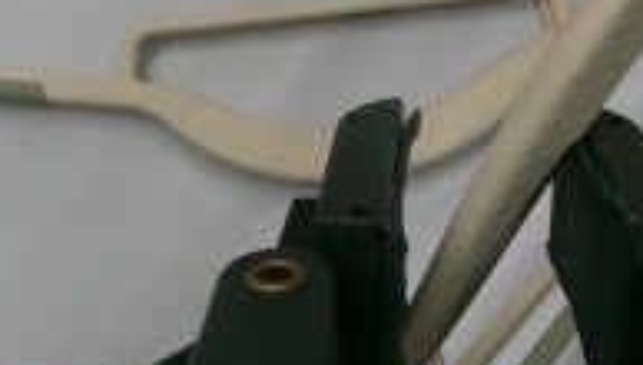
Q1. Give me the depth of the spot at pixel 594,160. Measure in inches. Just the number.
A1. 3.4

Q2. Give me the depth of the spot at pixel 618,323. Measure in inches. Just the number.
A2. 3.1

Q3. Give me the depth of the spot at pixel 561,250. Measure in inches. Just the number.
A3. 3.7

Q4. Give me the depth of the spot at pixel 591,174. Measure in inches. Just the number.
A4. 3.3

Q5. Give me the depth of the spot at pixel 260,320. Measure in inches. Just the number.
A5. 2.7

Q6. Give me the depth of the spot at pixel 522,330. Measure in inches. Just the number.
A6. 7.8

